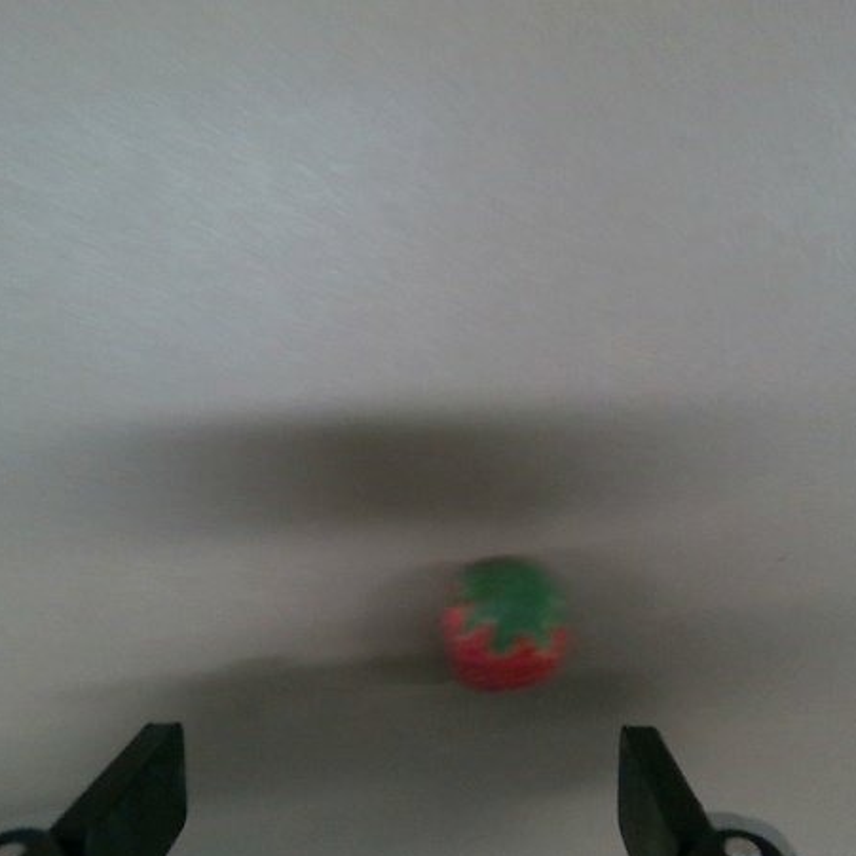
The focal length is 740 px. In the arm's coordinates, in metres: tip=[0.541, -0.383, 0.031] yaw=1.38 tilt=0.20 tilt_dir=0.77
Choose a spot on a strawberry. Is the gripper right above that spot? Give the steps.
Strawberry: pixel (505, 634)
Where the gripper would land: (390, 669)
Error right in the picture ≈ 0.026 m
Error up in the picture ≈ 0.018 m
Picture right, in the arm's axes = (cos(yaw), sin(yaw)) = (cos(1.38), sin(1.38)) = (0.190, 0.982)
Picture up, in the arm's axes = (-sin(yaw), cos(yaw)) = (-0.982, 0.190)
Move = error right × picture right + error up × picture up = 0.026 × (0.190, 0.982) + 0.018 × (-0.982, 0.190) = (-0.013, 0.029) m
New position = tip + move = (0.541, -0.383) + (-0.013, 0.029) = (0.528, -0.354) m
Distance to move = √((-0.013)² + 0.029²) = 0.032 m
Lined up (within 0.02 m)? 0.032 ≥ 0.02, so no
